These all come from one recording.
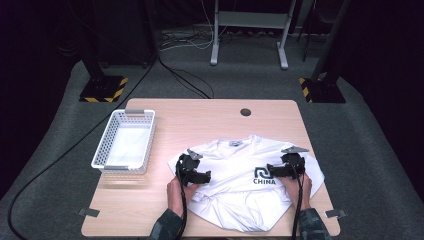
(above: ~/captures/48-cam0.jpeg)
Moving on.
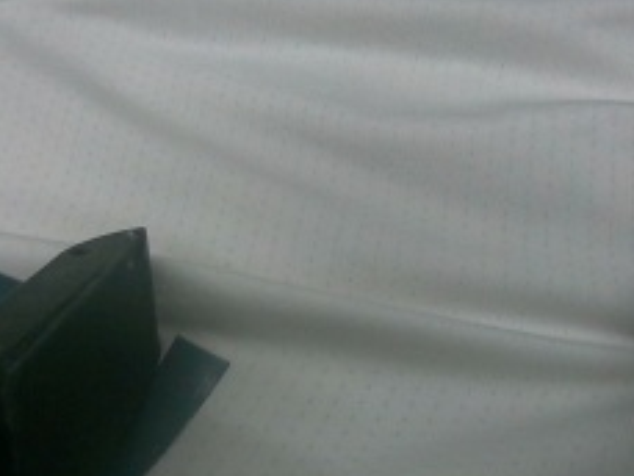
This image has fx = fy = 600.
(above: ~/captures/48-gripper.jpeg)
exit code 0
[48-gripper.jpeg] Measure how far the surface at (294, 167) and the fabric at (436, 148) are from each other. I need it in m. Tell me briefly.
Estimated: 0.031 m.
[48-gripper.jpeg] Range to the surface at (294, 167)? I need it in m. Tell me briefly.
About 0.133 m from the camera.
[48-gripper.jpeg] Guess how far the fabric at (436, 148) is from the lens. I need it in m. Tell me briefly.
I'd estimate 0.129 m.
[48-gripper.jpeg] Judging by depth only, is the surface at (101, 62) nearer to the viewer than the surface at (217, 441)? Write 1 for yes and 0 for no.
0
